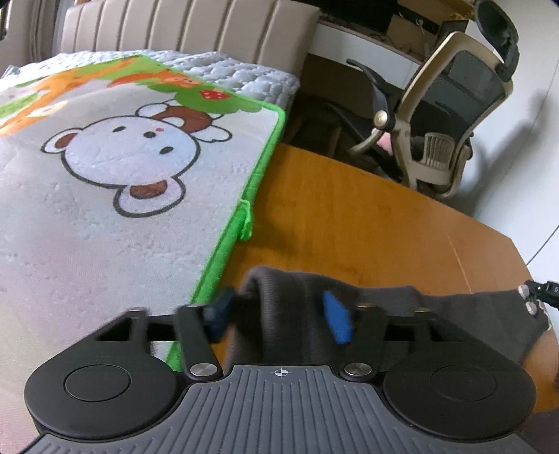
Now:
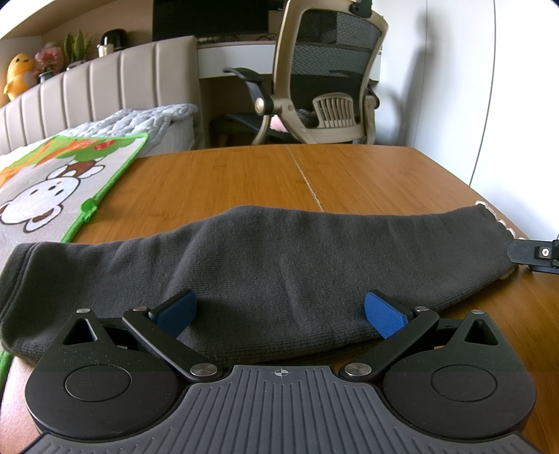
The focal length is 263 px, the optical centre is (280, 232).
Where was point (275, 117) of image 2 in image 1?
[386, 135]
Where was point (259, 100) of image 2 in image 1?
[383, 113]
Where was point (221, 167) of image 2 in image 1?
[387, 210]
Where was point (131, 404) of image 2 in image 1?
on the gripper
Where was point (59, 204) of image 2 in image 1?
[176, 178]
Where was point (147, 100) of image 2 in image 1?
[249, 52]
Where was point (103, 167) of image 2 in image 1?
[229, 134]
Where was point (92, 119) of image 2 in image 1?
[178, 49]
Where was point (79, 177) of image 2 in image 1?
[193, 135]
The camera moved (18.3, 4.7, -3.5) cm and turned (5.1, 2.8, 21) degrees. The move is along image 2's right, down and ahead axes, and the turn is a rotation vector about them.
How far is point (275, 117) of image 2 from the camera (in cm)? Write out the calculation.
Match in image 1: (386, 135)
Lens distortion: too large to triangulate
Depth by eye ≈ 76.9 cm
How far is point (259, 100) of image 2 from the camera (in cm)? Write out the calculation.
Match in image 1: (383, 113)
Lens distortion: too large to triangulate
Depth by eye ≈ 69.1 cm
